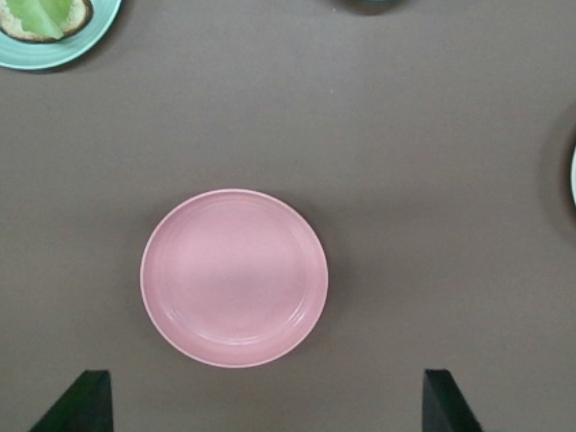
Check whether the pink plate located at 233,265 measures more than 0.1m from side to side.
Yes

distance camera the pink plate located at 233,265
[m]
0.578m

